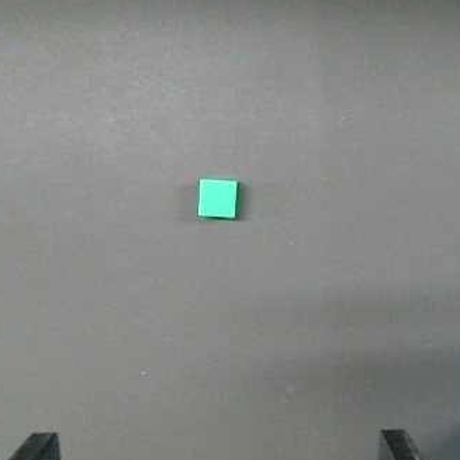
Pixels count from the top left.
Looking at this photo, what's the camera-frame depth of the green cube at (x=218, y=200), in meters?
about 0.529 m
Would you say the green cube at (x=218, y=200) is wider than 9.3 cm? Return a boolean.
false
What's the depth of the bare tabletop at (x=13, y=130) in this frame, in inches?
about 21.6 in
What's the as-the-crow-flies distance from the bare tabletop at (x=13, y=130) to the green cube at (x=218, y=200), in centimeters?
about 22.3 cm
